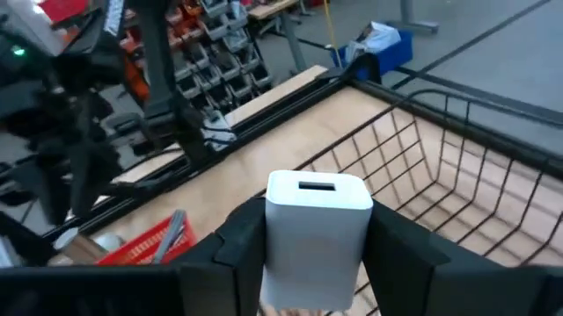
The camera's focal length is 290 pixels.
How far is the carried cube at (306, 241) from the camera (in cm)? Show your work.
Physical size ≈ 3.1 cm
Opposite edges: (267, 239), (363, 244)
Size in pixels = √((363 − 267)² + (244 − 239)²) = 96 px
Depth = focal length × physical size / size in pixels = 290 × 3.1 / 96 = 9.4 cm
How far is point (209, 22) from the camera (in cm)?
184.7
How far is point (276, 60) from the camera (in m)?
3.06
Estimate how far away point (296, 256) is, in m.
0.09
